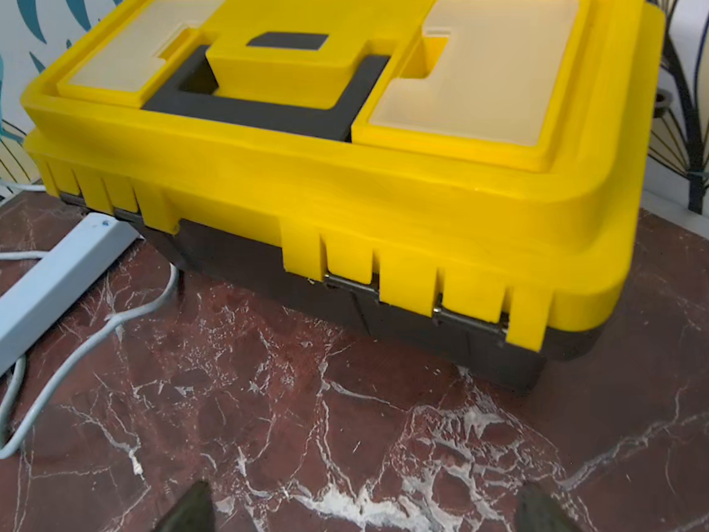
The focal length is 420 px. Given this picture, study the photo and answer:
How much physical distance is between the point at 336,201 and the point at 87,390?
310 mm

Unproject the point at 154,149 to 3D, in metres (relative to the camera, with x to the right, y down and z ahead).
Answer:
(-0.103, -0.056, 0.217)

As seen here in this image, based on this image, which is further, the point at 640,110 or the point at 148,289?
the point at 148,289

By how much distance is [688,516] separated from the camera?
223 millimetres

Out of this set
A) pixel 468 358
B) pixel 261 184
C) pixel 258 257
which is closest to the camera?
pixel 261 184

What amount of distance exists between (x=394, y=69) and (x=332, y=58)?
3.5 centimetres

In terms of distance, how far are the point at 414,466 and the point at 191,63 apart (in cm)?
26.7

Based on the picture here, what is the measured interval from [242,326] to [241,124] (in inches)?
7.72

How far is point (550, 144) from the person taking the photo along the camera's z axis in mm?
147

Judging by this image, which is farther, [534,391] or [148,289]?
[148,289]

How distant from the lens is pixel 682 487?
0.230 metres

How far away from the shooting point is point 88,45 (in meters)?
0.284

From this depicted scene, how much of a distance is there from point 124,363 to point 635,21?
0.407m

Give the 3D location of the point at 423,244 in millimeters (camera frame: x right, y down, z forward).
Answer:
(27, -8, 164)

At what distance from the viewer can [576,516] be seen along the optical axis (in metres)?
0.234

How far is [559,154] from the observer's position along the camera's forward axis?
14.5cm

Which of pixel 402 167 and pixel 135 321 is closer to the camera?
pixel 402 167

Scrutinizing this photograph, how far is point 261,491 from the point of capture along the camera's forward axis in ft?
0.922

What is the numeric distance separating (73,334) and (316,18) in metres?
0.346

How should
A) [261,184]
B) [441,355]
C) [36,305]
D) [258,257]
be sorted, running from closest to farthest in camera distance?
1. [261,184]
2. [258,257]
3. [441,355]
4. [36,305]

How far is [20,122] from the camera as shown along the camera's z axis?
1.895 ft

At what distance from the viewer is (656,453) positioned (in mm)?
241

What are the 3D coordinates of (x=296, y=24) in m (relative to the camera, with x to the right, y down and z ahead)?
(-0.033, -0.127, 0.235)
